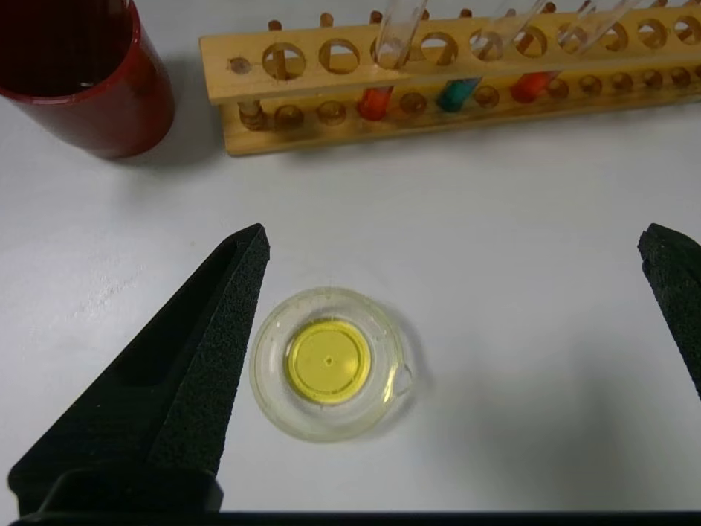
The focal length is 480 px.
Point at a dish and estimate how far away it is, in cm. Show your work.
Pixel: (328, 362)
Edges: (271, 421), (382, 309)
Size in the image = sqrt((382 - 271)**2 + (421 - 309)**2) = 158 px
Real size ~ 10.1 cm
Distance = focal length * real size / size in the image = 480 * 10.1 / 158 = 30.7 cm
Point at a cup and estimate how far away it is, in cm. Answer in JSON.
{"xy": [65, 73], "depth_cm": 28.2}
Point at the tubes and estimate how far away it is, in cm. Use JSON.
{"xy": [399, 27], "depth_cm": 24.1}
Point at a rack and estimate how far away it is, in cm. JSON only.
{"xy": [466, 73], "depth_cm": 28.2}
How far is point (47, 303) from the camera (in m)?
0.294
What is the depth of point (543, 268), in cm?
36.4
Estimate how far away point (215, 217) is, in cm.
32.3
